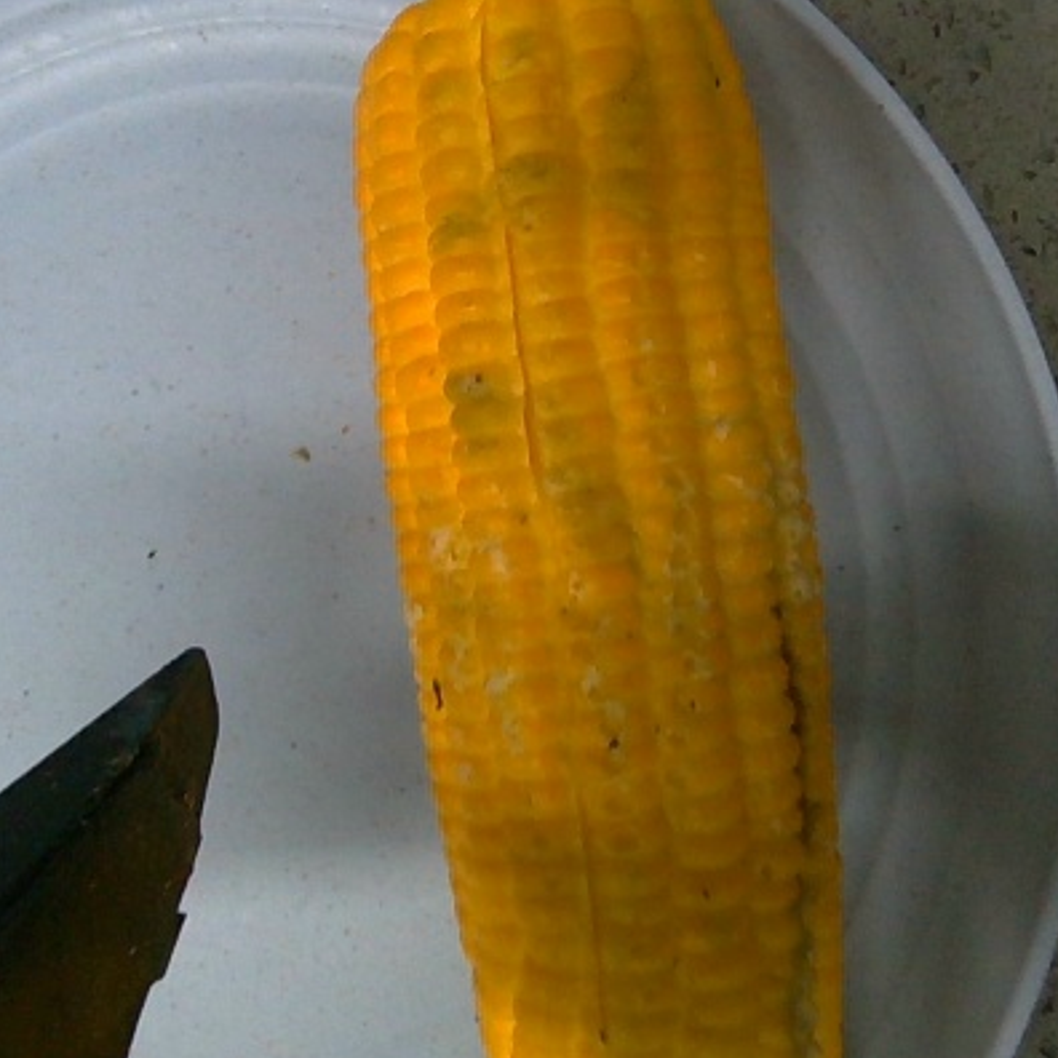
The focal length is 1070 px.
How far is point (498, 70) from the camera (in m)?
0.106
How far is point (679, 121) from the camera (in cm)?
10.7
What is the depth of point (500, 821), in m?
0.106
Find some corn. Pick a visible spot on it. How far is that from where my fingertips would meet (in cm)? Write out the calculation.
Where the fingertips would meet: at (629, 676), depth ≈ 10.0 cm
Corn: at (607, 546), depth ≈ 10.2 cm
Forward = object depth − fingertip depth = 10.2 − 10.0 = 0.2 cm
Right of the fingertips ≈ -0.2 cm
Down from the fingertips ≈ -1.2 cm
Straight-line distance = √(forward² + right² + down²) = √(0.2² + (-0.2)² + (-1.2)²) = 1.2 cm
